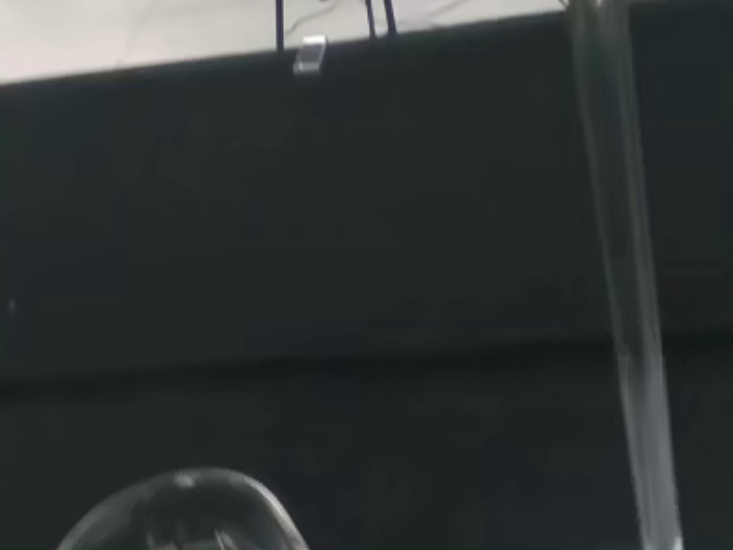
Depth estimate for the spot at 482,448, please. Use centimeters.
44.9 cm, roughly.

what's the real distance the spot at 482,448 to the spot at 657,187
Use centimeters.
That's roughly 19.2 cm.

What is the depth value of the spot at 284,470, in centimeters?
Looks like 45.9 cm.

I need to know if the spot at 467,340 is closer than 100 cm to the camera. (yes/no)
Yes.

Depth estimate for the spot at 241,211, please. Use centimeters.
Roughly 62.1 cm.

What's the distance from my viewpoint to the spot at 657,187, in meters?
The camera is 0.568 m from the spot at 657,187.

